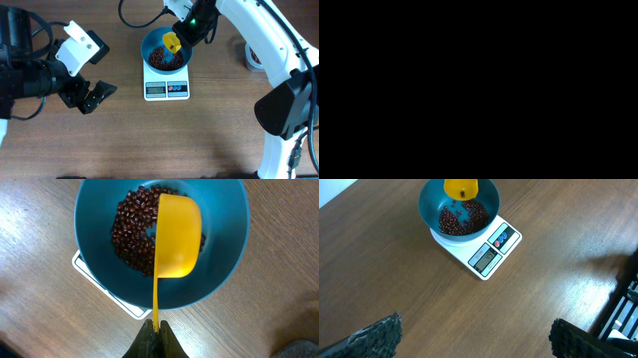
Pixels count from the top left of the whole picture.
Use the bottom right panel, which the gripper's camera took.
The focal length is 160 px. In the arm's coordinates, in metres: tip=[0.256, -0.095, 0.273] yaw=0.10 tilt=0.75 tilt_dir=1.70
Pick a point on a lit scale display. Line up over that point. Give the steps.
Lit scale display: at (487, 257)
Where the gripper would land: (481, 319)
Gap right in the picture ≈ 0.013 m
Gap up in the picture ≈ 0.142 m
Picture right, in the arm's axes = (cos(yaw), sin(yaw)) = (cos(0.10), sin(0.10)) = (0.995, 0.100)
Picture up, in the arm's axes = (-sin(yaw), cos(yaw)) = (-0.100, 0.995)
Move = gap right * picture right + gap up * picture up = 0.013 * (0.995, 0.100) + 0.142 * (-0.100, 0.995) = (-0.001, 0.143) m
Goal = tip + move = (0.256, -0.095) + (-0.001, 0.143) = (0.255, 0.048) m
Length of the move = sqrt((-0.001)^2 + 0.143^2) = 0.143 m
Lined up before the move (within 0.02 m)? 0.143 >= 0.02, so no
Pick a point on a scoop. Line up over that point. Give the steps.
Scoop: at (461, 187)
Where the gripper would land: (481, 319)
Gap right in the picture ≈ -0.038 m
Gap up in the picture ≈ 0.241 m
Picture right, in the arm's axes = (cos(yaw), sin(yaw)) = (cos(0.10), sin(0.10)) = (0.995, 0.100)
Picture up, in the arm's axes = (-sin(yaw), cos(yaw)) = (-0.100, 0.995)
Move = gap right * picture right + gap up * picture up = -0.038 * (0.995, 0.100) + 0.241 * (-0.100, 0.995) = (-0.062, 0.236) m
Goal = tip + move = (0.256, -0.095) + (-0.062, 0.236) = (0.194, 0.141) m
Length of the move = sqrt((-0.062)^2 + 0.236^2) = 0.244 m
Lined up before the move (within 0.02 m)? 0.244 >= 0.02, so no
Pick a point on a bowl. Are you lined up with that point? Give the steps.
Bowl: at (431, 204)
Where the gripper would land: (481, 319)
Gap right in the picture ≈ -0.116 m
Gap up in the picture ≈ 0.254 m
Picture right, in the arm's axes = (cos(yaw), sin(yaw)) = (cos(0.10), sin(0.10)) = (0.995, 0.100)
Picture up, in the arm's axes = (-sin(yaw), cos(yaw)) = (-0.100, 0.995)
Move = gap right * picture right + gap up * picture up = -0.116 * (0.995, 0.100) + 0.254 * (-0.100, 0.995) = (-0.141, 0.241) m
Goal = tip + move = (0.256, -0.095) + (-0.141, 0.241) = (0.115, 0.146) m
Length of the move = sqrt((-0.141)^2 + 0.241^2) = 0.279 m
Lined up (within 0.02 m)? 0.279 >= 0.02, so no
